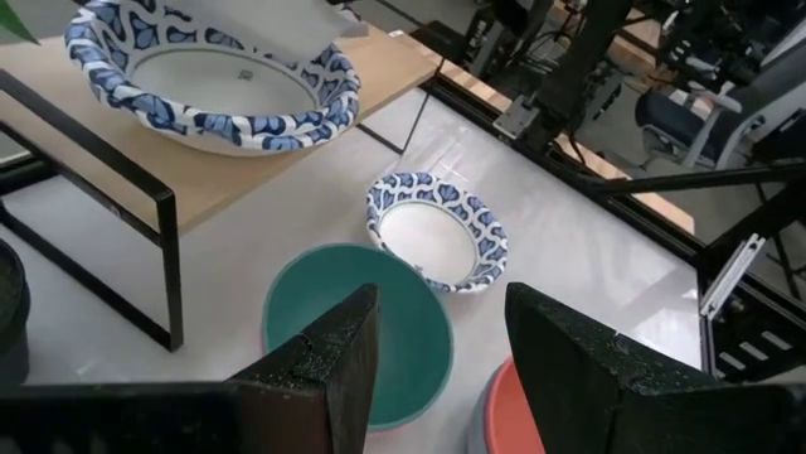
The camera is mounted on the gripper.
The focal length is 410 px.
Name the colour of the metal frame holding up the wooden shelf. The shelf's metal frame is black.
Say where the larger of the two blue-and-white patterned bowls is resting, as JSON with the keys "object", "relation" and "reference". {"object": "larger patterned bowl", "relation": "on", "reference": "wooden shelf"}
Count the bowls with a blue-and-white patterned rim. There are two bowls with a blue-and-white patterned rim.
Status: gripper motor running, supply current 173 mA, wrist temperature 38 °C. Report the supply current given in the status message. 173 mA
Is the separation between the teal round bowl at (413, 336) and the tool tip below 50 centimetres? yes
